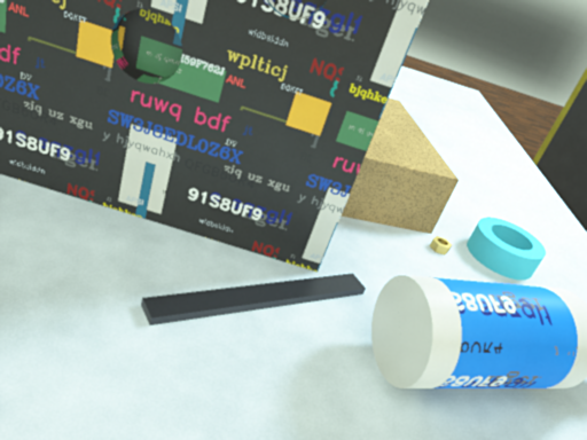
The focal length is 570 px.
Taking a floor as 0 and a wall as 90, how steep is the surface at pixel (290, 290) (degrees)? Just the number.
0

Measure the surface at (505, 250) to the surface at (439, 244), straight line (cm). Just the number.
4.4

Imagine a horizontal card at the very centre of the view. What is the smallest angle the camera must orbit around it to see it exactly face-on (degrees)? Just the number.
60

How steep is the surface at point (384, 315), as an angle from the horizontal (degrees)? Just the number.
90

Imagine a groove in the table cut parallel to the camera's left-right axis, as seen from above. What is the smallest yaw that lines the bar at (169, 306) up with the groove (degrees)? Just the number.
30

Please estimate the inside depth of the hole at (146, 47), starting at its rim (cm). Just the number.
1.1

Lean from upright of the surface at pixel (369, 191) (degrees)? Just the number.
0

